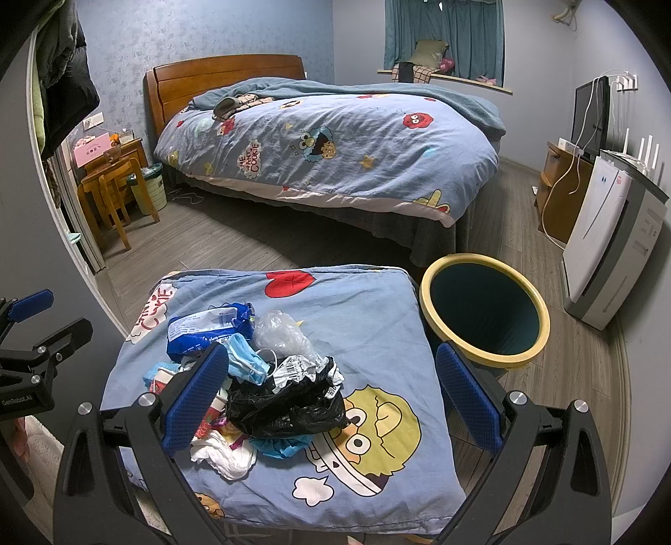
range the bed duvet at (327, 151) to the spot at pixel (189, 199) (centimeters): 116.3
the spot at pixel (440, 137) depth estimate (centimeters): 47.9
the spot at pixel (271, 92) z-depth (centimeters): 112.4
sensor-to-spot at pixel (189, 199) distance (centimeters): 142.7
greater camera distance (the bed duvet at (327, 151), the spot at pixel (222, 310)): bed duvet at (327, 151)
the spot at pixel (211, 304) distance from viewpoint (centimeters): 42.9
the spot at pixel (174, 241) camera depth (centimeters): 105.6
the spot at pixel (218, 135) depth from viewpoint (centimeters): 101.3
